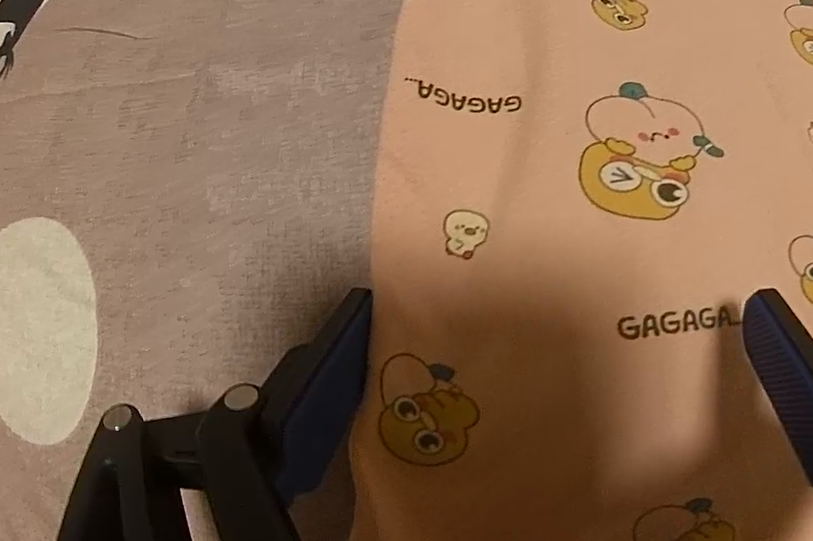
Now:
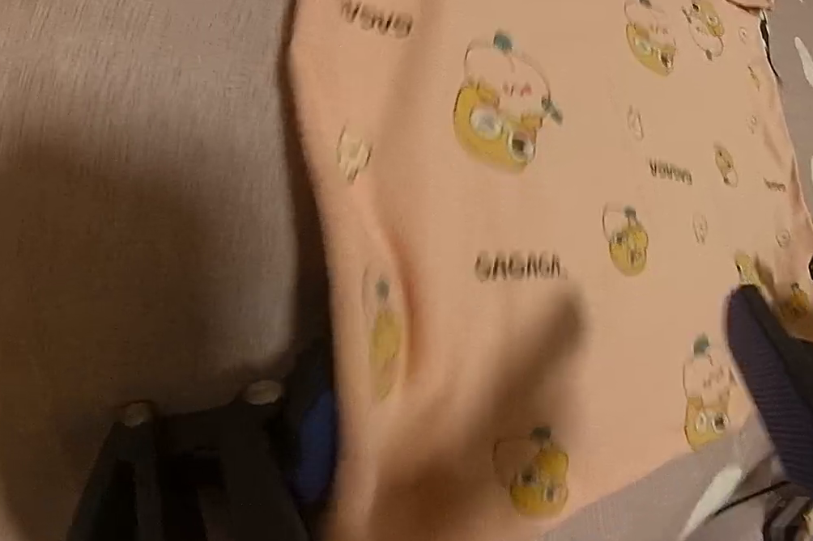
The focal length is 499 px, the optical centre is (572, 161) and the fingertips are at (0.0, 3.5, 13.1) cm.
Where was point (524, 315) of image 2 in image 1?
[681, 374]
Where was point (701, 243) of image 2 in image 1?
out of view
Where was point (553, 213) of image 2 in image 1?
[720, 257]
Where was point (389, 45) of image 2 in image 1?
[496, 125]
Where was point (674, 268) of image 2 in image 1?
out of view
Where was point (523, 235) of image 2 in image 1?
[680, 289]
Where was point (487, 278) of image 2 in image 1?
[634, 342]
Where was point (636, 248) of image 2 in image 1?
out of view
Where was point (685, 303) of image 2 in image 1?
out of view
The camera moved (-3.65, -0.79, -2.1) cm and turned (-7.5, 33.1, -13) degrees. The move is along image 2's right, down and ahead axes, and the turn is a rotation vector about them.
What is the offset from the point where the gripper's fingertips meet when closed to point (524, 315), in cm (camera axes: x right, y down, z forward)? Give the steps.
Same point in image 1: (681, 374)
Lens distortion: significant, but it mostly cancels in the depth
Corrected for the turn = (681, 374) rotated by (7.5, -33.1, 13) degrees = (340, 297)
Disparity in x = 340 - 524 = -184 px
Pixels from centre = 340 - 572 = -232 px
Depth = (focal length · move right - pixels from centre · move ahead) / disparity = (499 · (-3.65) - (-232) · (-2.1)) / (-184) = (-1821.35 - 487.2) / (-184) = -2308.55 / (-184) = 12.5 cm
Right of the camera = (x - centre x) · depth / focal length = (524 - 572) · 12.5 / 499 = -1.2 cm
Down from the camera = (y - centre y) · depth / focal length = (315 - 161) · 12.5 / 499 = 3.9 cm
Offset = (right, down, depth) - fingertips = (-1.2, 3.9, 12.5) - (0.0, 3.5, 13.1) = (-1.2, 0.4, -0.6) cm
Between the fingers? yes
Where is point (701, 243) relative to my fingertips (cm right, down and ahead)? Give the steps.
Same point in image 1: out of view, so can't triangulate
Depth by eye ≈ 21.9 cm
Right of the camera ≈ 5.8 cm
Down from the camera ≈ 3.7 cm
Offset = (right, down, depth) - fingertips = (5.8, 3.7, 21.9) - (0.0, 3.5, 13.1) = (5.8, 0.2, 8.8) cm
Between the fingers? no
